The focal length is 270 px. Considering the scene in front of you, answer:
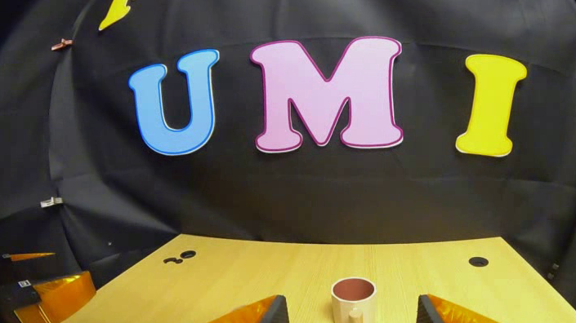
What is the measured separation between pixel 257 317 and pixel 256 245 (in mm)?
709

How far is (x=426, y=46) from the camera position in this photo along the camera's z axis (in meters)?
0.486

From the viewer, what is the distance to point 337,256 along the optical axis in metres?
0.645

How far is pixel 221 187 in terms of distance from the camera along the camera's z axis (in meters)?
0.745

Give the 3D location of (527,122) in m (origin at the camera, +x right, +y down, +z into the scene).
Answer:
(0.577, -0.130, 0.443)

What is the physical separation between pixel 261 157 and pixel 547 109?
77.8cm

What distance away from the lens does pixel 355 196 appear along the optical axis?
2.108ft

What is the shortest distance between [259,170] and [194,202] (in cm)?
28.0

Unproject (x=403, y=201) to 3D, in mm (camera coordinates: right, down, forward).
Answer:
(289, 113, 609)

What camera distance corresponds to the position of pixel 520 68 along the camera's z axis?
41.2 cm

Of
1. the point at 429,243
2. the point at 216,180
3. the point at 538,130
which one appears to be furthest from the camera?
the point at 216,180

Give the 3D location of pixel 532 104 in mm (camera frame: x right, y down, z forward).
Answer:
(585, -184, 426)

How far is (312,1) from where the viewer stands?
52.5 cm

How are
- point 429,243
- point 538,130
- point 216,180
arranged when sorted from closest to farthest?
point 538,130, point 429,243, point 216,180

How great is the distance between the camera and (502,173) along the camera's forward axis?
49.8cm

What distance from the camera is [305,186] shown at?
672 millimetres

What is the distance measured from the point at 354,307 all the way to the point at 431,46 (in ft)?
2.023

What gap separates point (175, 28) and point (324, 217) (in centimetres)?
76.6

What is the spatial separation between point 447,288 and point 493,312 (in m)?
0.126

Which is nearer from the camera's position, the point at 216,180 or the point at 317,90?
the point at 317,90

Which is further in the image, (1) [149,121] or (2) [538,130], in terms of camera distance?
(1) [149,121]

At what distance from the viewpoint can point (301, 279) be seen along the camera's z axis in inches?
21.96

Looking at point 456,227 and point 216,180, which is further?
point 216,180
